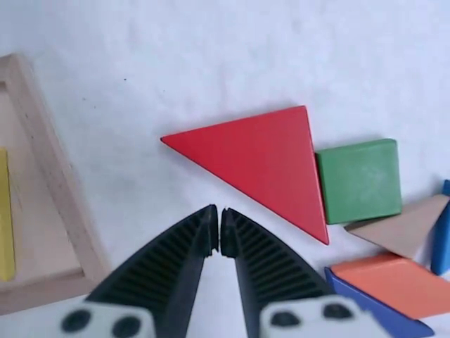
[request] If the box drawn around the green square is expanded until it covers the red triangle too, which vertical edge of the box stays where it was, the left or right one?
[reply] right
[request] If the green square started tipping sideways toward the red triangle, which side of the green square, left or right as the camera sees it, would need a brace?
[reply] left
